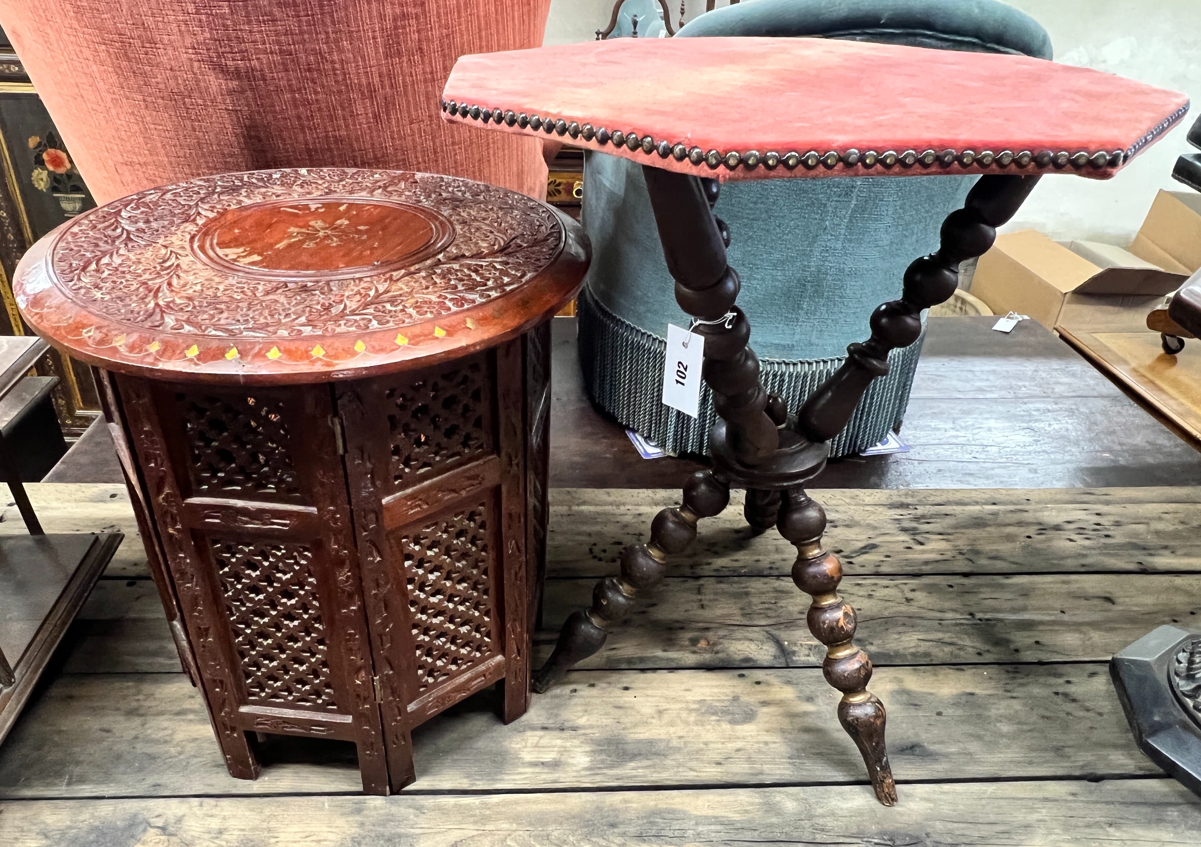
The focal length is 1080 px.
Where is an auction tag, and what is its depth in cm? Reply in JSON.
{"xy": [683, 370], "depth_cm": 93.7}
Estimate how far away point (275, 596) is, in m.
0.94
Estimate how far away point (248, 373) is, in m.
0.77
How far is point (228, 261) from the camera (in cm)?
90.0
